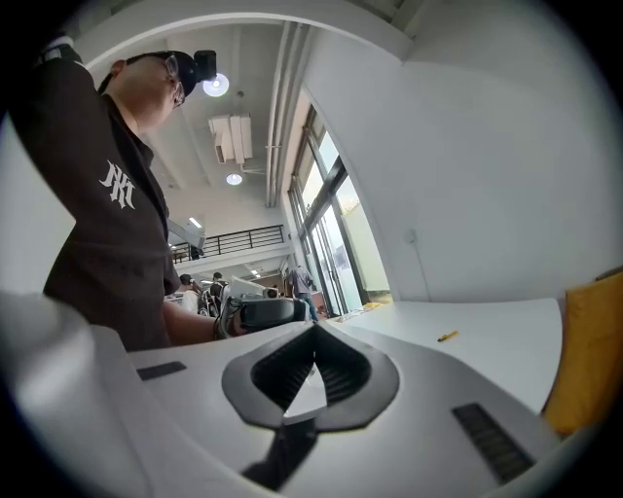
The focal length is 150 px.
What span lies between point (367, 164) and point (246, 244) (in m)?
5.585

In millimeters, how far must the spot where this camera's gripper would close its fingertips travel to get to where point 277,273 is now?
7287

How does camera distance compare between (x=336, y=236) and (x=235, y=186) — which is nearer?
(x=336, y=236)

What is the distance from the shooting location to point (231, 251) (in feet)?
17.904

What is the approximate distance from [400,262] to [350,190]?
1.451 metres

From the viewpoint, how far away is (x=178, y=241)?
514.5 cm

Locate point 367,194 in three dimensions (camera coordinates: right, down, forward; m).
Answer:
(0.547, -0.556, 1.420)

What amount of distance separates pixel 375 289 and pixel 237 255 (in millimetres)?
5218

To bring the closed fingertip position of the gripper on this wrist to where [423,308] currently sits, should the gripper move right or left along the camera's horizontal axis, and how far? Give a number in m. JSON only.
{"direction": "right", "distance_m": 0.776}

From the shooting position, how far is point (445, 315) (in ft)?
2.068

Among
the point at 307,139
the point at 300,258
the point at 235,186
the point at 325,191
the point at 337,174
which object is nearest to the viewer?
the point at 337,174

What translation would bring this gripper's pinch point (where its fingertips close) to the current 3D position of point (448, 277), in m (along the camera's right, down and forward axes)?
(0.935, 0.155, 0.696)

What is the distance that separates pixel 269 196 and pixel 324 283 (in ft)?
13.786

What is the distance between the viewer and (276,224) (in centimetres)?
621.9

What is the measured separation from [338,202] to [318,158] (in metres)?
1.139

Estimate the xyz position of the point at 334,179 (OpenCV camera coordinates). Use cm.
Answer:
(33.6, -115.3, 233.2)

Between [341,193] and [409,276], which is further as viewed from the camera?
[341,193]

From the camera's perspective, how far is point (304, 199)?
173.24 inches

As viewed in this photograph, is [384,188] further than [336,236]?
No

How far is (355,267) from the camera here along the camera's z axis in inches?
93.60

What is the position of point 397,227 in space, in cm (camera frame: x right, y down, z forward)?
(71.9, -17.9, 116.7)

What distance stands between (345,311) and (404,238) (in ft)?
7.942

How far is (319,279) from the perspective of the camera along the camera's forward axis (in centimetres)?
398.7

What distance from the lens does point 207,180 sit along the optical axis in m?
5.093

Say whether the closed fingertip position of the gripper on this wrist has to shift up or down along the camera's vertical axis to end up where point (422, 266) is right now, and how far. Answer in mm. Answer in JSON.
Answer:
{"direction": "down", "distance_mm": 97}

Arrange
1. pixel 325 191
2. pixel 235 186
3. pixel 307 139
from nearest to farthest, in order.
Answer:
pixel 325 191 → pixel 307 139 → pixel 235 186

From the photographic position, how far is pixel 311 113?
265.2 cm
